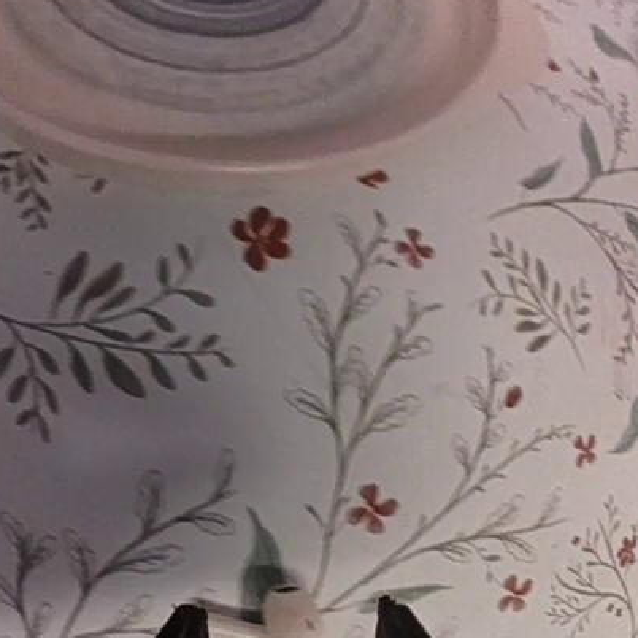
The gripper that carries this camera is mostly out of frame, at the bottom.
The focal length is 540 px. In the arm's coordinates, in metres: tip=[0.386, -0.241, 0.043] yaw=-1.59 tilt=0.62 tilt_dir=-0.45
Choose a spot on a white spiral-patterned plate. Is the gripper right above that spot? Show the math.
White spiral-patterned plate: pixel (230, 80)
Going straight down, the gripper lands at: (249, 571)
Error right in the picture ~ -0.007 m
Error up in the picture ~ 0.130 m
Picture right, in the arm's axes = (cos(yaw), sin(yaw)) = (cos(-1.59), sin(-1.59)) = (-0.019, -1.000)
Picture up, in the arm's axes = (-sin(yaw), cos(yaw)) = (1.000, -0.019)
Move = error right * picture right + error up * picture up = -0.007 * (-0.019, -1.000) + 0.130 * (1.000, -0.019) = (0.130, 0.005) m
New position = tip + move = (0.386, -0.241) + (0.130, 0.005) = (0.516, -0.236) m
Distance to move = sqrt(0.130**2 + 0.005**2) = 0.130 m
Lined up (within 0.02 m)? 0.130 >= 0.02, so no
